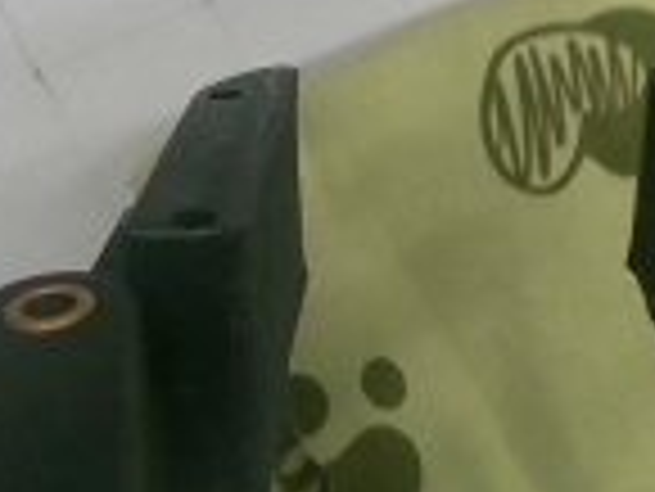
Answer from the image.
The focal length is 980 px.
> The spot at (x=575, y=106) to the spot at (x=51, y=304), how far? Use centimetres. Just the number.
9.0
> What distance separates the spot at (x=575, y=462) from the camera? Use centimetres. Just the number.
14.3
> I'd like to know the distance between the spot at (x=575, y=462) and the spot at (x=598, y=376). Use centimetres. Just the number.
1.3
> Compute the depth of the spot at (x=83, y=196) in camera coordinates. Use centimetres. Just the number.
16.0
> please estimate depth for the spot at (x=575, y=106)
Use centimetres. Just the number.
14.4
